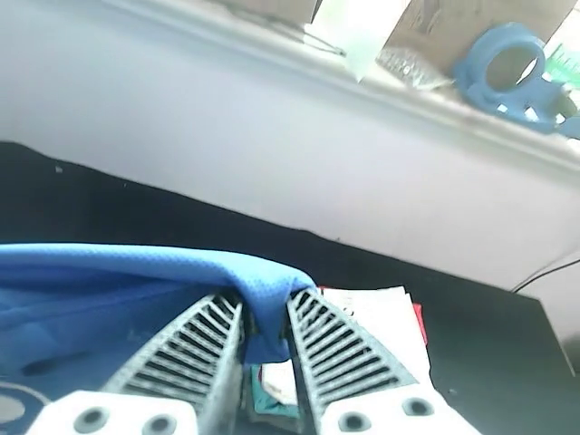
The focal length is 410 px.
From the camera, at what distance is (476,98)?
0.50 m

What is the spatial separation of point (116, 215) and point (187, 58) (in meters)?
0.22

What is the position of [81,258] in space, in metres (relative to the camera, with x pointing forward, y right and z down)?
(0.133, -0.065, 0.015)

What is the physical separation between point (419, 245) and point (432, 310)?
110 mm

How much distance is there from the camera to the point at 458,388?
48.9 centimetres

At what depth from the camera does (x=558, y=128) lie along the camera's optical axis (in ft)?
1.67

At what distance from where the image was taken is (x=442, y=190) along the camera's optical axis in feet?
1.87

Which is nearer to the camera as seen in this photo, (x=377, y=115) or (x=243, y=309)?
(x=243, y=309)

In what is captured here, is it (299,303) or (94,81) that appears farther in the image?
(94,81)

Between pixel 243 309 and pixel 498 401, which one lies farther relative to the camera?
pixel 498 401

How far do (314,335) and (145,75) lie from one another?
1.575ft

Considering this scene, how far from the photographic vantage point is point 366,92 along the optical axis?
491 millimetres

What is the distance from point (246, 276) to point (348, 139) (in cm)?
43.8

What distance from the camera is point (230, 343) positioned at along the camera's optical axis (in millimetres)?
100

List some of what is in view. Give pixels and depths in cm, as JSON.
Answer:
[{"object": "blue shirt", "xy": [137, 263], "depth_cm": 13.1}, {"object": "white wall", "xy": [271, 137], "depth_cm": 54.2}]

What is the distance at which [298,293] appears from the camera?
12.4cm

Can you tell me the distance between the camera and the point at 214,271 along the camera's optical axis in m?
0.12

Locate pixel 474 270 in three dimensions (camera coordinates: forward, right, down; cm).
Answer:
(66.2, 30.3, 9.6)
